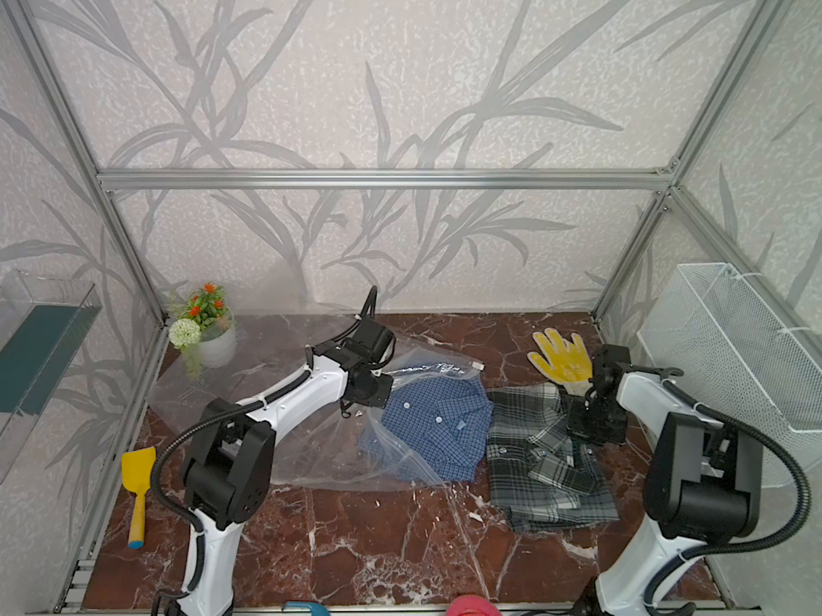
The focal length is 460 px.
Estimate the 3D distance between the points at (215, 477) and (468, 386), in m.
0.646
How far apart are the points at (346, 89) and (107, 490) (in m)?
0.912
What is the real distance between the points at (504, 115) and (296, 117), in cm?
39.9
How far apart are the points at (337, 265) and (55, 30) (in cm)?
67.4
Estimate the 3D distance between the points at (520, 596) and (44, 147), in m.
1.157
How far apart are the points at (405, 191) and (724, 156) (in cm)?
59.5
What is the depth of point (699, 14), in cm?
76.3
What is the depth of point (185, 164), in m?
0.953
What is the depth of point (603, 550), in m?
0.848
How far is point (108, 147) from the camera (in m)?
0.921
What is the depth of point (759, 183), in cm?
78.1
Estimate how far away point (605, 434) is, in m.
0.852
